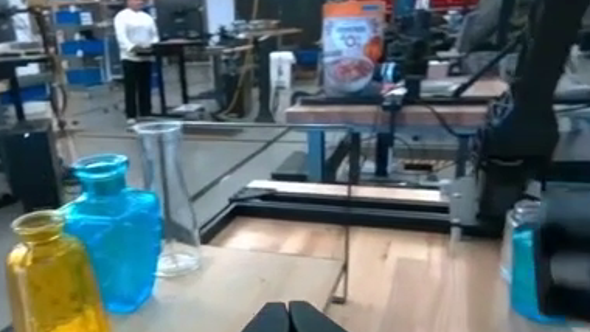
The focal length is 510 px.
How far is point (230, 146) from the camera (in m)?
4.750
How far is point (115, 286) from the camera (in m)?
0.418
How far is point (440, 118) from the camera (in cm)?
156.4
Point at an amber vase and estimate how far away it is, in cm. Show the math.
Position in the image: (58, 306)
Edges: (11, 301), (97, 287)
Span in pixels = √((97 − 11)² + (301 − 287)²) = 87 px
Real span ≈ 5.6 cm
Distance from the camera = focal length × real span / span in pixels = 510 × 5.6 / 87 = 32.8 cm
